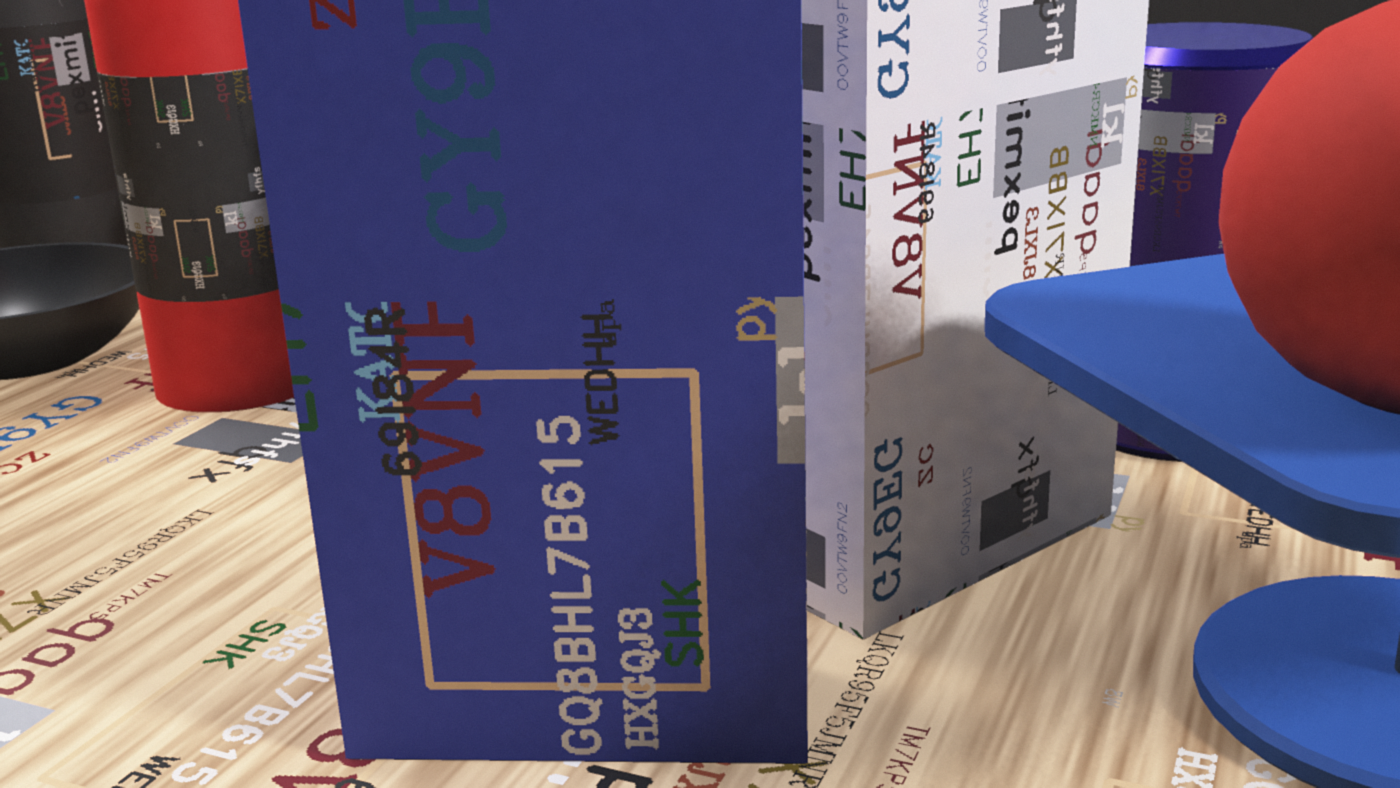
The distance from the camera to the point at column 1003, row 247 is 347 millimetres.
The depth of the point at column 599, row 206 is 265 millimetres.
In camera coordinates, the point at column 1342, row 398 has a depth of 257 millimetres.
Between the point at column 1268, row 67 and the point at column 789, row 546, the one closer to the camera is the point at column 789, row 546.
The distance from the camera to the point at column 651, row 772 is 306 millimetres.
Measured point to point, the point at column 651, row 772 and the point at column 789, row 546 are 59 millimetres apart.
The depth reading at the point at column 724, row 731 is 304 millimetres.
